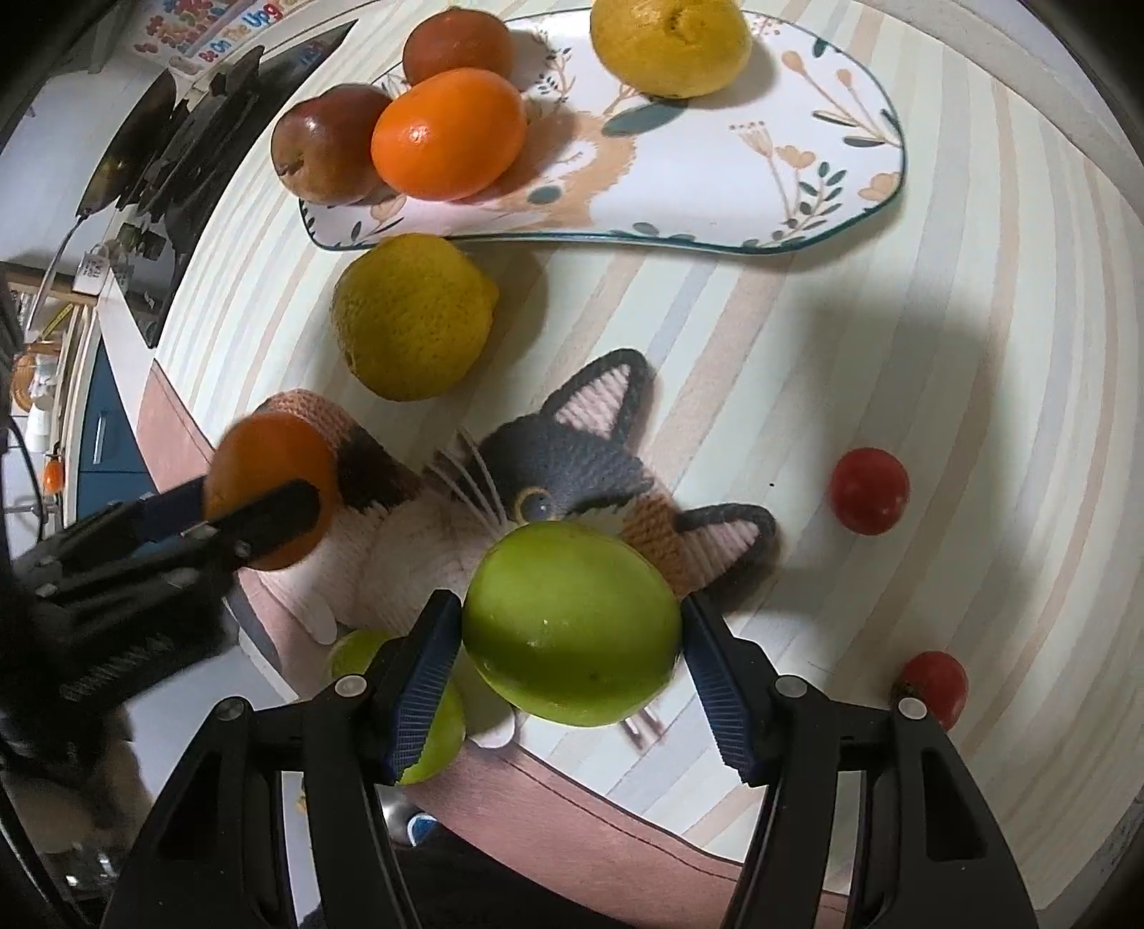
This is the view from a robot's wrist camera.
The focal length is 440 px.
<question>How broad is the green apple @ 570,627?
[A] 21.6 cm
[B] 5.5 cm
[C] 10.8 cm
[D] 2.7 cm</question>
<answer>[B] 5.5 cm</answer>
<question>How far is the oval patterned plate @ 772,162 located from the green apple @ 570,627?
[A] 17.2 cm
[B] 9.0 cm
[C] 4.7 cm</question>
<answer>[A] 17.2 cm</answer>
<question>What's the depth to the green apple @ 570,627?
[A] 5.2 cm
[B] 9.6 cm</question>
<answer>[B] 9.6 cm</answer>
